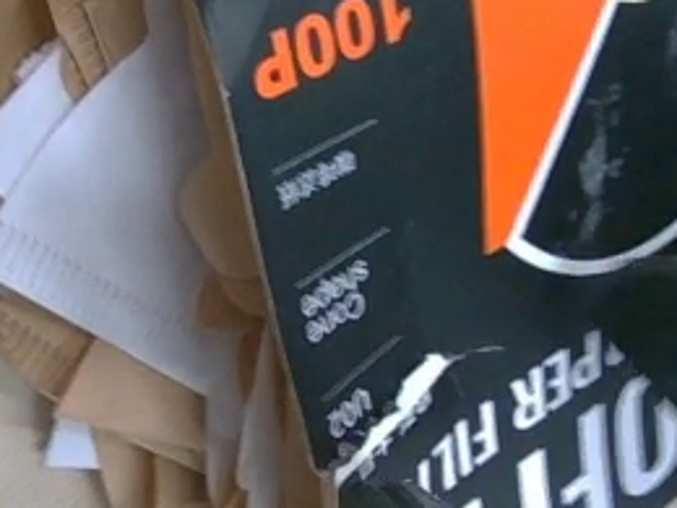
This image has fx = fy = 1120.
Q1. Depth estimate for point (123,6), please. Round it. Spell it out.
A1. Fourteen centimetres

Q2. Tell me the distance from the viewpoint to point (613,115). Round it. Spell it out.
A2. Eighteen centimetres

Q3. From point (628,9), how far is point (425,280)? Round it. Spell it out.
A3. Five centimetres

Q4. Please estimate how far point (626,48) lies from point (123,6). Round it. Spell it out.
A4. Eight centimetres

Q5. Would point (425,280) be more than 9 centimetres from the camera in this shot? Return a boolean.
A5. True

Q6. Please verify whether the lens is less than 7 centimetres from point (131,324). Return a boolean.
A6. False

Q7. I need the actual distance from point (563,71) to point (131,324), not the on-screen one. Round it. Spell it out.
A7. Seven centimetres

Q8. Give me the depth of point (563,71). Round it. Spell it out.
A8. Seventeen centimetres

